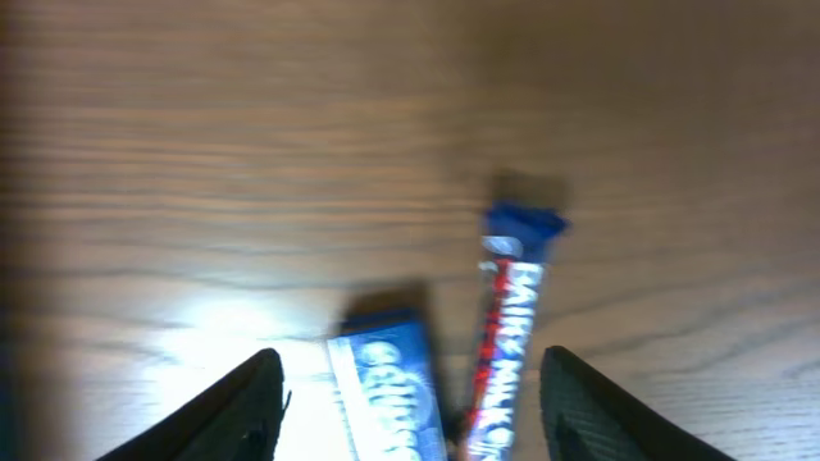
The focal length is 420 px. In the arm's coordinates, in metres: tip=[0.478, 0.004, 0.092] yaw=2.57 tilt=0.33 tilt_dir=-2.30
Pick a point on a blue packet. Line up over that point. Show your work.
Blue packet: pixel (379, 354)
Spot straight below the gripper: (395, 281)
Offset right in the image ≈ -0.007 m
Offset up in the image ≈ -0.026 m
Image right, in the arm's axes = (cos(yaw), sin(yaw)) = (cos(2.57), sin(2.57)) = (-0.841, 0.541)
Image up, in the arm's axes = (-sin(yaw), cos(yaw)) = (-0.541, -0.841)
Move = offset right × image right + offset up × image up = -0.007 × (-0.841, 0.541) + (-0.026) × (-0.541, -0.841) = (0.020, 0.018) m
New position = tip + move = (0.478, 0.004) + (0.020, 0.018) = (0.498, 0.022) m
Distance to move = √(0.020² + 0.018²) = 0.027 m
Lined up before the move (within 0.02 m)? 0.027 ≥ 0.02, so no
